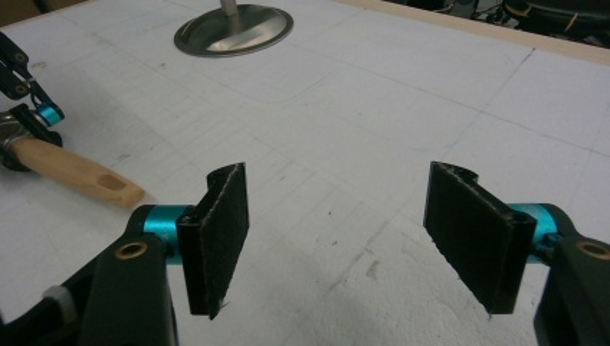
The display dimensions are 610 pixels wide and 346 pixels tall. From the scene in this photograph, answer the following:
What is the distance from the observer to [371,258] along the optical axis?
0.17 m

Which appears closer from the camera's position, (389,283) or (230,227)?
(230,227)

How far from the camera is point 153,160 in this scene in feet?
0.76

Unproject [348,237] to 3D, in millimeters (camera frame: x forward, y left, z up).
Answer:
(175, -25, -36)

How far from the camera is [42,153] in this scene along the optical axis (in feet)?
0.71

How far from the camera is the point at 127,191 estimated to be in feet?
0.65

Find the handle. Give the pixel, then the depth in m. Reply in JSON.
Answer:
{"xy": [72, 173], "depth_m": 0.206}

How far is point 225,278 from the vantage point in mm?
80

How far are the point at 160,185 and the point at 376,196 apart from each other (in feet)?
0.48

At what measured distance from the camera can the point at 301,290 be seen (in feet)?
0.51

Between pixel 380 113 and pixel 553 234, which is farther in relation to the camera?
pixel 380 113

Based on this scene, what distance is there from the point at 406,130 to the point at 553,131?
101 millimetres

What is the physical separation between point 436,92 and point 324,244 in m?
0.17

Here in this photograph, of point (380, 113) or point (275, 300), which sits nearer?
point (275, 300)

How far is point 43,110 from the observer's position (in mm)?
226

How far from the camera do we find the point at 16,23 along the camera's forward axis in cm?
47.4

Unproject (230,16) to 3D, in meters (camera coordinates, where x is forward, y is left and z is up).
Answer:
(0.383, 0.090, 0.191)
